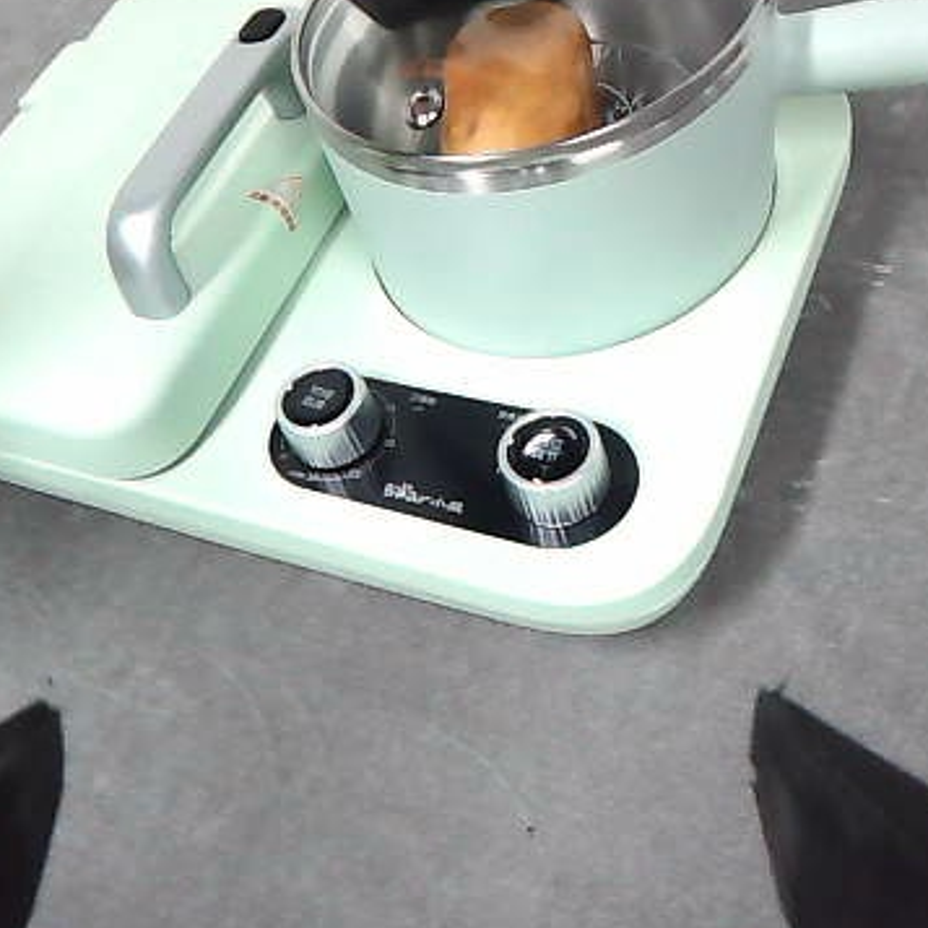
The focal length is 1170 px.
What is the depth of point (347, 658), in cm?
42.6
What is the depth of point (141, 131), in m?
0.50
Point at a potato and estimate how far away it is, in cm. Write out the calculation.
Location: (515, 74)
Edges: (442, 82), (595, 68)
Size in the image = √((595 - 442)² + (82 - 68)²) = 154 px
Real size ≈ 5.0 cm
Depth = focal length · real size / size in the image = 1170 · 5.0 / 154 = 38.0 cm
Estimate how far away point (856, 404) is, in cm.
43.0
